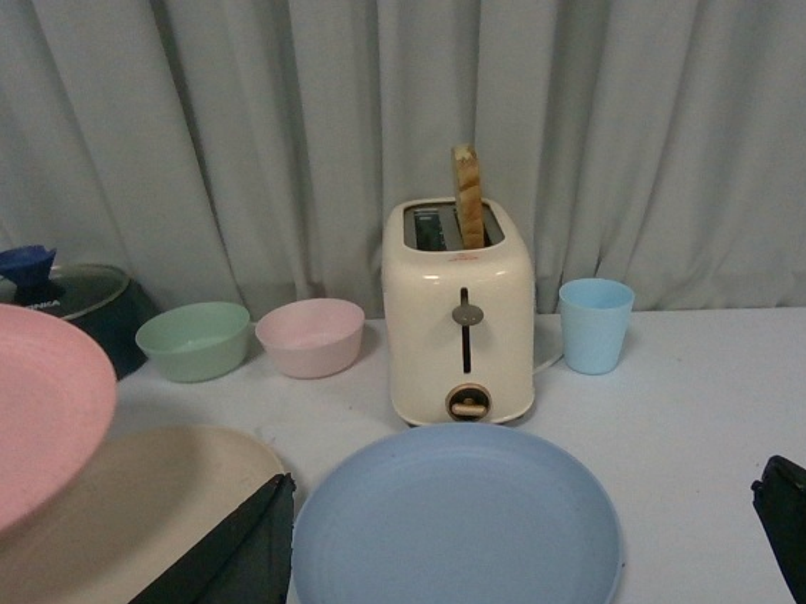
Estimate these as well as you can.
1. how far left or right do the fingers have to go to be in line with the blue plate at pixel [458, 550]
0.8 centimetres to the left
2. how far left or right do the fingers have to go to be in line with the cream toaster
0.8 centimetres to the left
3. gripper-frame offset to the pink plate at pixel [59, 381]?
29.4 centimetres to the left / 15.2 centimetres down / 26.0 centimetres forward
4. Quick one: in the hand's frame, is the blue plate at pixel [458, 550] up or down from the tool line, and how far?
25.7 centimetres down
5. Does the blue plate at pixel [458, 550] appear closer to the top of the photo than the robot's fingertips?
no
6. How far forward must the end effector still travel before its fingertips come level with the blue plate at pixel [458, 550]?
about 20.3 centimetres
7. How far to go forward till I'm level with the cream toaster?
about 33.9 centimetres
